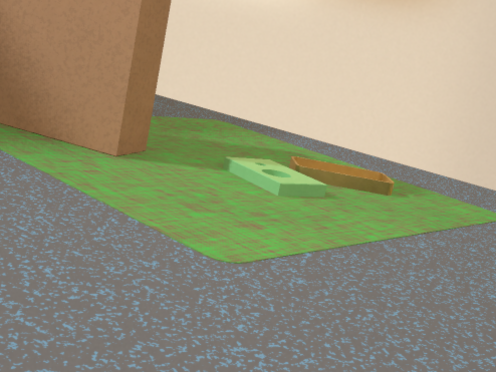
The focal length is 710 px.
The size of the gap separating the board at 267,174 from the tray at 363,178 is 0.5 inches.
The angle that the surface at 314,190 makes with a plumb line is 2 deg.
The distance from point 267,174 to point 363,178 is 3.6 inches.
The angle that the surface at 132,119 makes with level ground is 90 deg.
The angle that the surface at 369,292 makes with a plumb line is 90 deg.
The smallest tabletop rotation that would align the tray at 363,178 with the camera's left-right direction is 4 deg.
